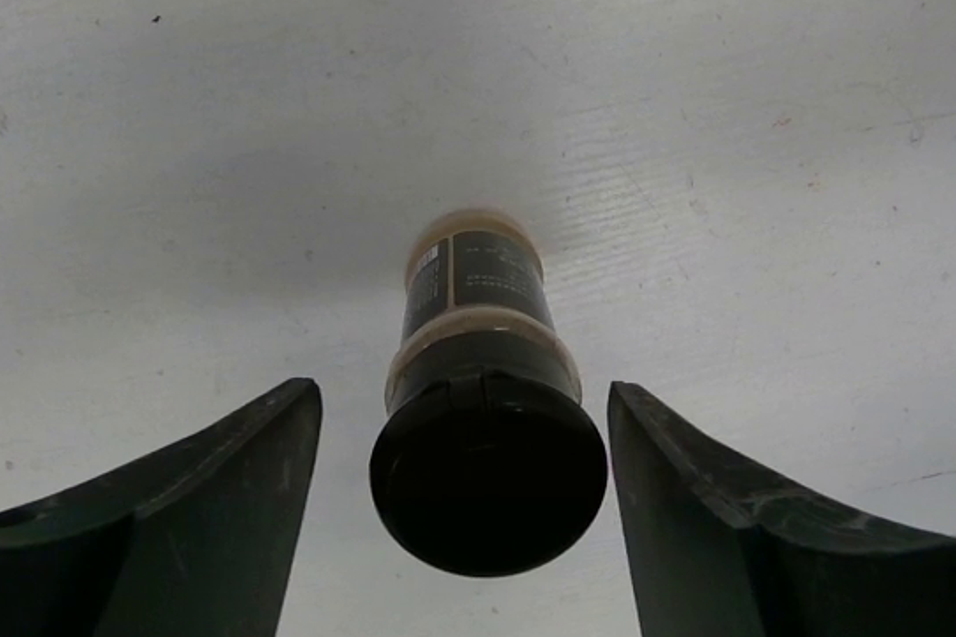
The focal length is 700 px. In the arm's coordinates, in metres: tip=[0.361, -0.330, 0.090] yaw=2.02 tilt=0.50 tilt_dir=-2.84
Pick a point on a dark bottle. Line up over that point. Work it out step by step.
Dark bottle: pixel (489, 470)
Where the gripper would land: (460, 395)
Gap right in the picture ≈ 0.004 m
Gap up in the picture ≈ 0.006 m, after correcting for the viewing angle (in raw pixels, the point is below the landing spot)
Picture right, in the arm's axes = (cos(yaw), sin(yaw)) = (cos(2.02), sin(2.02)) = (-0.434, 0.901)
Picture up, in the arm's axes = (-sin(yaw), cos(yaw)) = (-0.901, -0.434)
Move = gap right · picture right + gap up · picture up = 0.004 · (-0.434, 0.901) + 0.006 · (-0.901, -0.434) = (-0.007, 0.001) m
New position = tip + move = (0.361, -0.330) + (-0.007, 0.001) = (0.354, -0.329) m
Length of the move = √((-0.007)² + 0.001²) = 0.007 m
Lined up before the move (within 0.02 m)? 0.007 < 0.02, so yes
